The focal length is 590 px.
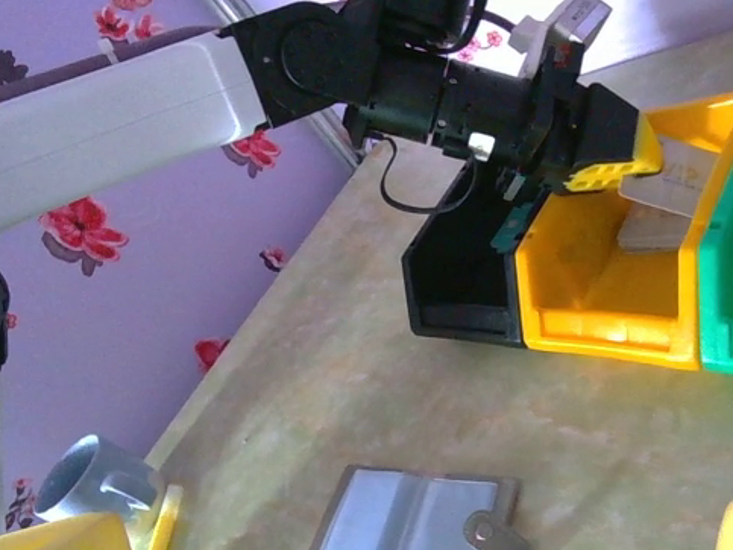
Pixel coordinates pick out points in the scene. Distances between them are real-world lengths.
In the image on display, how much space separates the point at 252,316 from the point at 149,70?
520 mm

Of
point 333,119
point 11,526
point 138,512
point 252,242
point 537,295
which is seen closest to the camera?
point 537,295

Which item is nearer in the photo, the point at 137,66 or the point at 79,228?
the point at 137,66

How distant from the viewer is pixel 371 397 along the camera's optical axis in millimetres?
524

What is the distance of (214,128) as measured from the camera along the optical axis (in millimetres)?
333

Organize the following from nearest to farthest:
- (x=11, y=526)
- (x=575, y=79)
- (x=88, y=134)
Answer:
(x=88, y=134)
(x=575, y=79)
(x=11, y=526)

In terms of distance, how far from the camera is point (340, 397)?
55.3cm

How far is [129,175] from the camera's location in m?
0.328

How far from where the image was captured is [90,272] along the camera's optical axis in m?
0.779

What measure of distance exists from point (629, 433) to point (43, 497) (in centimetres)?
55.7

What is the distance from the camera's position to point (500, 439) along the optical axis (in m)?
0.398

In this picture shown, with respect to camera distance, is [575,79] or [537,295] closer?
[575,79]

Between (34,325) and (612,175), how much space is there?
0.677m

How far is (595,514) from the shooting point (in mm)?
318

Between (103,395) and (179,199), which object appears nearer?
(103,395)

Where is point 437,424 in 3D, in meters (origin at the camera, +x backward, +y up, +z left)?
(-0.446, -0.115, -0.055)

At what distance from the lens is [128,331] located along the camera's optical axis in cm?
80.3

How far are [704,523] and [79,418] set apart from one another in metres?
0.719

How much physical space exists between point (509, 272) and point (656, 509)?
0.569 feet

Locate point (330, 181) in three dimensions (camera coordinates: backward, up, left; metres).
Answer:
(-1.007, 0.155, 0.059)

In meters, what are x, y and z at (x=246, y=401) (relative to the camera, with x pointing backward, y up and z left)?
(-0.660, -0.141, 0.132)

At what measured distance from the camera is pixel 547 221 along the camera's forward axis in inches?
15.92

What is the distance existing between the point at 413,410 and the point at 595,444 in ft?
0.535
